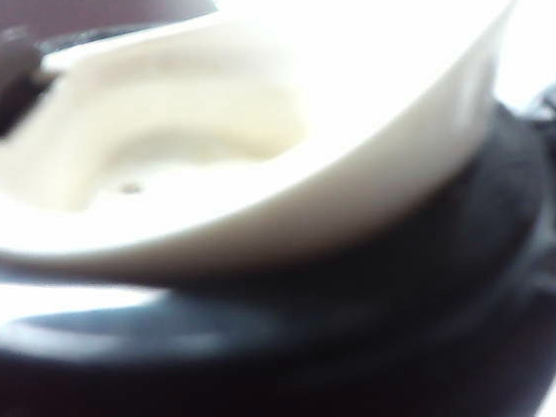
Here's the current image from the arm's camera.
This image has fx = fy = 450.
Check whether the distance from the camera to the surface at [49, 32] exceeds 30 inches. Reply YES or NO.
NO
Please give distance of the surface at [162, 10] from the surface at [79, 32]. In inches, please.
3.6
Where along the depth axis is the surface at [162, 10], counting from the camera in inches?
19.5
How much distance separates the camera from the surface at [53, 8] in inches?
17.3
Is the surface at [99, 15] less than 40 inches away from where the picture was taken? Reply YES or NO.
YES
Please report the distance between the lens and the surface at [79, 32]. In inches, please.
17.8
